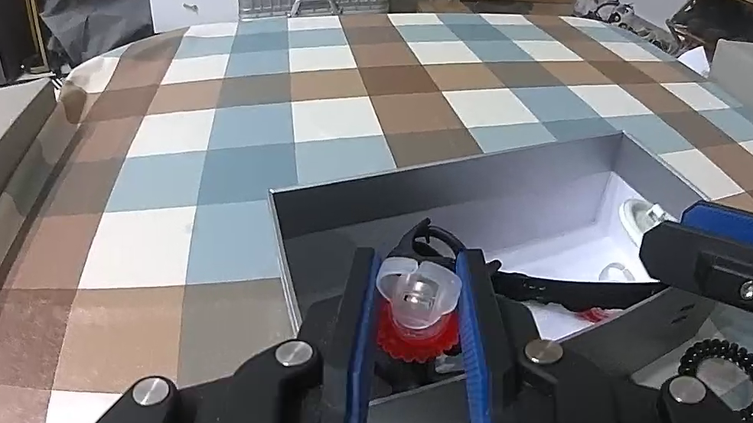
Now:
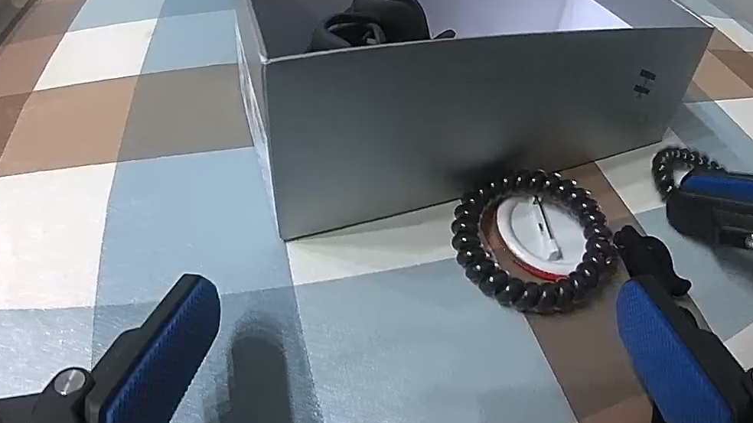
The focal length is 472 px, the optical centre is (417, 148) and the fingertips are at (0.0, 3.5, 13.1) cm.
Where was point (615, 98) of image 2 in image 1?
[653, 325]
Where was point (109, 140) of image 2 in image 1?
[164, 369]
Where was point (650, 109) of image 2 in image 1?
[685, 327]
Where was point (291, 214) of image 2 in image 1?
out of view
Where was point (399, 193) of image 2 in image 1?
out of view
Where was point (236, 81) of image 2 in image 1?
[281, 301]
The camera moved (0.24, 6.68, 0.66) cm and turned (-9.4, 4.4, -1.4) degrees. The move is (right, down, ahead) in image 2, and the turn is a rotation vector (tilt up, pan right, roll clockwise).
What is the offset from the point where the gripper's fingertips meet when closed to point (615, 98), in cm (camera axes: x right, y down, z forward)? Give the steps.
In image 1: (653, 325)
Lens distortion: too large to triangulate
Depth by eye ≈ 16.8 cm
Right of the camera ≈ 7.5 cm
Down from the camera ≈ -1.9 cm
From the fingertips = (right, down, depth) - fingertips = (7.5, -1.9, 16.8) - (0.0, 3.5, 13.1) = (7.5, -5.4, 3.7) cm
Is that point where the fingertips would close? no
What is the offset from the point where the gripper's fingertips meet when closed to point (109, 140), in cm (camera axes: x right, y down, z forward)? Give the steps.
In image 1: (164, 369)
Lens distortion: too large to triangulate
Depth by eye ≈ 16.3 cm
Right of the camera ≈ -12.6 cm
Down from the camera ≈ -0.3 cm
From the fingertips = (right, down, depth) - fingertips = (-12.6, -0.3, 16.3) - (0.0, 3.5, 13.1) = (-12.6, -3.8, 3.2) cm
Is that point where the fingertips would close? no
